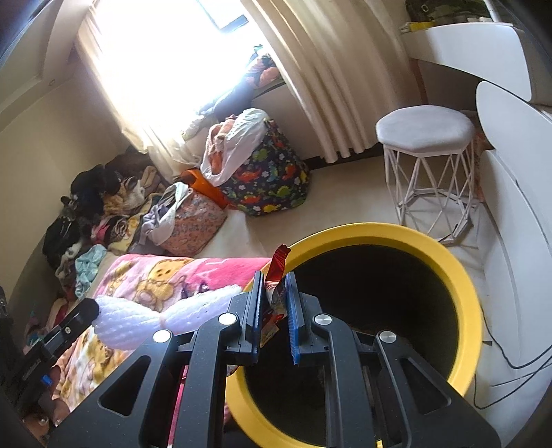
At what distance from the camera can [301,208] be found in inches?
47.87

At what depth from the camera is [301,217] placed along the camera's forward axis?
1164 millimetres

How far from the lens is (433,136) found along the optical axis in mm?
406

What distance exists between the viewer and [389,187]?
71.3 cm

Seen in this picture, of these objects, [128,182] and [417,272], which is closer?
[417,272]

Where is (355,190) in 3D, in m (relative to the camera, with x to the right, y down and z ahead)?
(0.440, -0.192, 1.086)

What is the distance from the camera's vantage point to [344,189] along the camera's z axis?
1.143 m

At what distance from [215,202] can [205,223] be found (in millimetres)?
230

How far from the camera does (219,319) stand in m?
0.077

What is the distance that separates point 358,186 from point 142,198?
162.2 centimetres

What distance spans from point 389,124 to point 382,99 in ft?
1.569

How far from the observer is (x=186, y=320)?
0.140m

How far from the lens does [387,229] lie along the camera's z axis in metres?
0.218

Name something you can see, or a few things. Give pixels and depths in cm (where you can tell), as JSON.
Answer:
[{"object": "foam wrap", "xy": [165, 314]}, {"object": "yellow bin", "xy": [465, 293]}, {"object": "red snack wrapper", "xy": [276, 279], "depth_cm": 11.6}]

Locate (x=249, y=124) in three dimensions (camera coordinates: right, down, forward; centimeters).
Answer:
(-12.6, -51.6, 98.7)

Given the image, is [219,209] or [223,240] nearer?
[223,240]

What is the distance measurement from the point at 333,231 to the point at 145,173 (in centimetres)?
183.5

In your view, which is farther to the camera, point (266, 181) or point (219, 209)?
point (219, 209)
